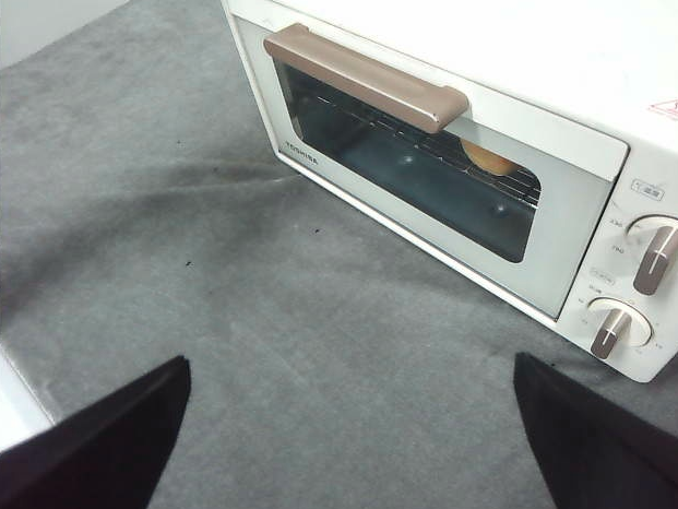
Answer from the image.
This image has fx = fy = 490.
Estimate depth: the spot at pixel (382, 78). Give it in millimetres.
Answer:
Approx. 275 millimetres.
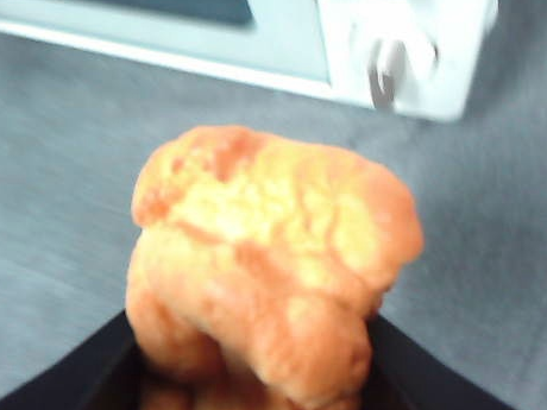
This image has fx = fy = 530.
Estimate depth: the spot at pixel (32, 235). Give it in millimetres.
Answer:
Approx. 327 millimetres.
